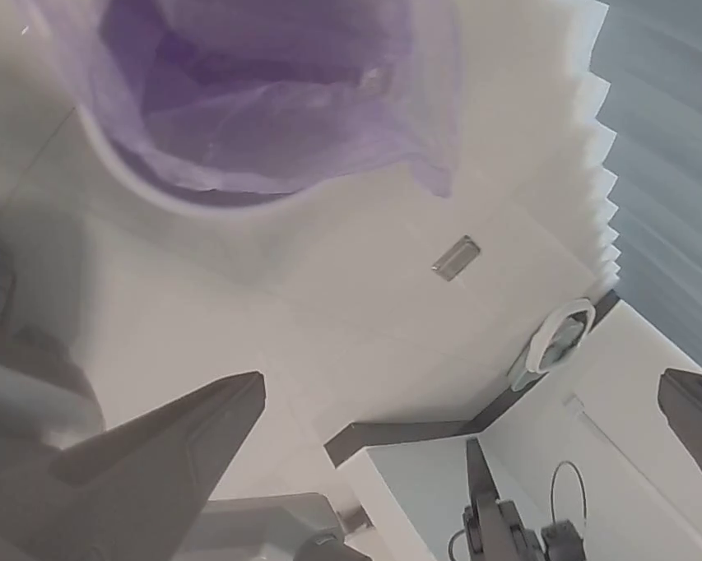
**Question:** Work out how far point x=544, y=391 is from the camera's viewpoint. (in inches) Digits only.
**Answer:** 78.8

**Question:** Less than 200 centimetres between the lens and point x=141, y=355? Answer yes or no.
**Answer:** yes

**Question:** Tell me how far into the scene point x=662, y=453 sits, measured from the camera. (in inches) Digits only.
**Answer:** 64.0

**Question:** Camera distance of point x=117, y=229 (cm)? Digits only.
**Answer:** 60.2

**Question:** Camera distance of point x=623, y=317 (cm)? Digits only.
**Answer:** 189.6

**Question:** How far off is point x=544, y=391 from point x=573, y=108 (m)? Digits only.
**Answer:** 1.575

